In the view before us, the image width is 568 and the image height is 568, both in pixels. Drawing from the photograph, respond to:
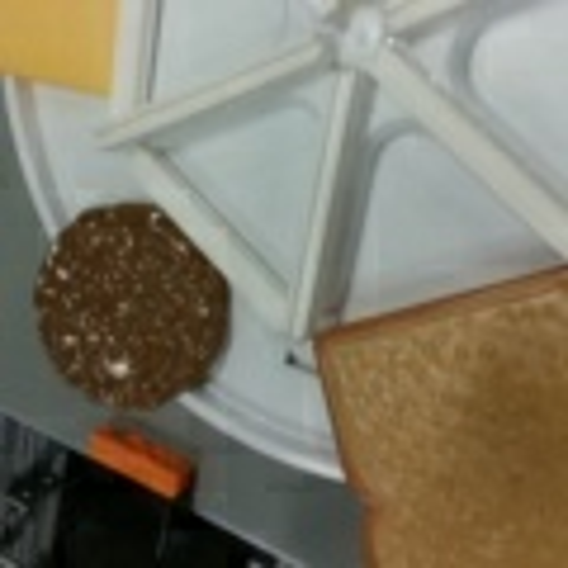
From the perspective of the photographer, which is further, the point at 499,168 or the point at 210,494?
the point at 210,494

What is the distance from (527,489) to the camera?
0.190m

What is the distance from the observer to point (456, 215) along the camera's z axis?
0.671 ft

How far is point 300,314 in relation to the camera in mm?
211

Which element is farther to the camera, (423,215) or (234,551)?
(234,551)

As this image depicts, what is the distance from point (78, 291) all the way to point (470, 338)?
13.8 cm

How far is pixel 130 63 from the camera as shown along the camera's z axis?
0.756 ft

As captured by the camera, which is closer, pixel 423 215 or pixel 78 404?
pixel 423 215

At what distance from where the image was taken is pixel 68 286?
0.253 m

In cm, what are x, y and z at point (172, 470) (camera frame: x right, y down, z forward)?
(-6.8, 8.4, 36.5)

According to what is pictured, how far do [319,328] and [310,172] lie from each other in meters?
0.048

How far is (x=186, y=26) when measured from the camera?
0.746ft

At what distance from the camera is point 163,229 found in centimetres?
24.1

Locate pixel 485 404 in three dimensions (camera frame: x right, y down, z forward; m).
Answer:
(0.048, 0.027, 0.195)

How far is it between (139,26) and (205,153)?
0.142 feet

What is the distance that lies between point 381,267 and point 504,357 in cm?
4.7

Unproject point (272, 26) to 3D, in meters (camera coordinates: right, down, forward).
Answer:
(-0.010, -0.083, 0.213)

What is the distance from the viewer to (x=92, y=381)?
256mm

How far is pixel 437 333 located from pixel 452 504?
4.7cm

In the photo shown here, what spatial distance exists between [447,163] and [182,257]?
0.303ft

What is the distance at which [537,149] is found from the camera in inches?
7.51

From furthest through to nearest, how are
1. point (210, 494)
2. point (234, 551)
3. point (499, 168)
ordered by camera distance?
point (234, 551) → point (210, 494) → point (499, 168)

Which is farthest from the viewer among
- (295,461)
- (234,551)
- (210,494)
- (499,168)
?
(234,551)
